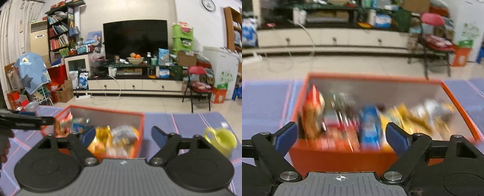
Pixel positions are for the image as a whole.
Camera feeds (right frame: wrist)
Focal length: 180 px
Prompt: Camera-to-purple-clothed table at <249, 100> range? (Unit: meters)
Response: ~0.38 m

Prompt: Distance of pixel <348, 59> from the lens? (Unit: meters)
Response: ~1.52 m

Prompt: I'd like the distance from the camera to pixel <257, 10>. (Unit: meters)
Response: ~1.20 m

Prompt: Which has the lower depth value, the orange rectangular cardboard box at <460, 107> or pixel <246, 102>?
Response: The orange rectangular cardboard box at <460, 107>

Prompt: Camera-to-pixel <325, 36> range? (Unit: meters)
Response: ~1.38 m

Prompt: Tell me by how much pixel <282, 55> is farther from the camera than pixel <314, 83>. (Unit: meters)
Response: ~1.09 m

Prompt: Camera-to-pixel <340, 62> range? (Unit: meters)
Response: ~1.44 m

